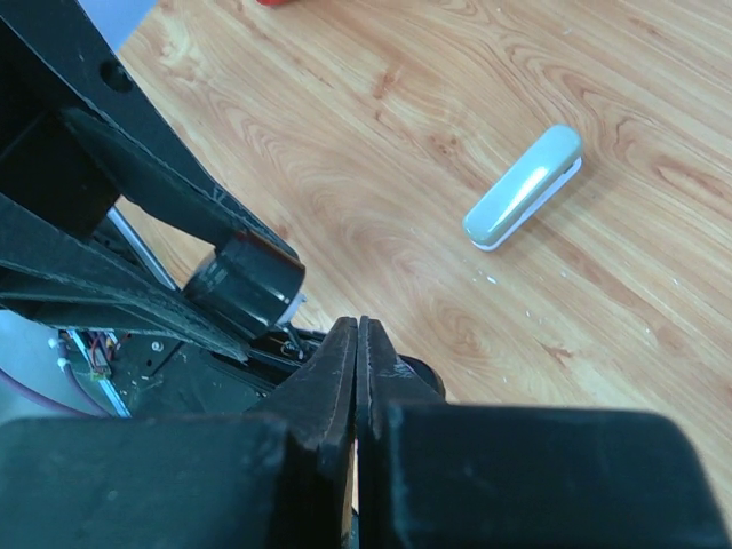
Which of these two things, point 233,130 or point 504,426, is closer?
point 504,426

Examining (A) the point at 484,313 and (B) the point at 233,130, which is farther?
(B) the point at 233,130

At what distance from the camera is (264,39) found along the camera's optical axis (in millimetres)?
516

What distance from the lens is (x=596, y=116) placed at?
39.2 cm

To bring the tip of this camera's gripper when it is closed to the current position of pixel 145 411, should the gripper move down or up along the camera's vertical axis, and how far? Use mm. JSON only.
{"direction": "down", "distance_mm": 117}

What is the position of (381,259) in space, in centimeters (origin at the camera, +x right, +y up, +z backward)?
(1.3, 1.4, -43.0)

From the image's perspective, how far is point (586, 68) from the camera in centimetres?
40.1

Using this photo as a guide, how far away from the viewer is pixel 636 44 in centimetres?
39.1

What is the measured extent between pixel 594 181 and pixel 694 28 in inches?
5.54

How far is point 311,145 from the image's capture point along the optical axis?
47.4 centimetres

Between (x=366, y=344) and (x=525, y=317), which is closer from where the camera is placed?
(x=366, y=344)

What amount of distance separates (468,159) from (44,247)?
1.162 feet

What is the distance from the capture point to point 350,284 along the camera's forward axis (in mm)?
435

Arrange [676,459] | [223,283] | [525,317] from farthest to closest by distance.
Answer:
[525,317] → [223,283] → [676,459]

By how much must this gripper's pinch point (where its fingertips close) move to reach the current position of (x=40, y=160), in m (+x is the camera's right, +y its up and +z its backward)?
(-0.093, 0.053, 0.000)

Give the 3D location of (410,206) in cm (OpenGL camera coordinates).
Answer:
(3.8, 5.9, -43.0)

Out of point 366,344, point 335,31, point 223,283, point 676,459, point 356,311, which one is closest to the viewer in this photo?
point 676,459

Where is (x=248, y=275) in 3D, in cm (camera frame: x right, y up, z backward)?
(-3.4, 0.0, -14.4)

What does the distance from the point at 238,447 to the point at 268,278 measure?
11.6 centimetres

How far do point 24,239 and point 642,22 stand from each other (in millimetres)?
454

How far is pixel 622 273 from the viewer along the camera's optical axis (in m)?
0.366

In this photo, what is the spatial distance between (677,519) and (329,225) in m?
0.429

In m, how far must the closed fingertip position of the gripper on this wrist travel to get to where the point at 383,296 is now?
0.275

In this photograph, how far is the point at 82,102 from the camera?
13.1 centimetres

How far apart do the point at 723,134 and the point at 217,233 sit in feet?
1.243

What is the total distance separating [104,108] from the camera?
133mm

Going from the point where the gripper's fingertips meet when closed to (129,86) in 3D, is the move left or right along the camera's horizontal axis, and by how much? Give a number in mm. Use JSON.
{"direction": "left", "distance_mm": 59}
